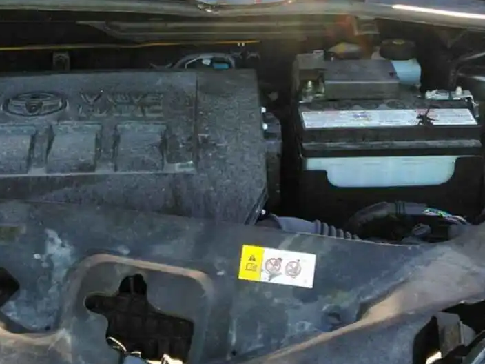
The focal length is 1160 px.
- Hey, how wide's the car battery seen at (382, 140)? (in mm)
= 212
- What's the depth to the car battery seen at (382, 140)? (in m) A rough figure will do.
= 1.53
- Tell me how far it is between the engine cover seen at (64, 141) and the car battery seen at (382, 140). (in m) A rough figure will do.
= 0.42
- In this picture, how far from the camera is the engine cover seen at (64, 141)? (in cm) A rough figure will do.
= 147
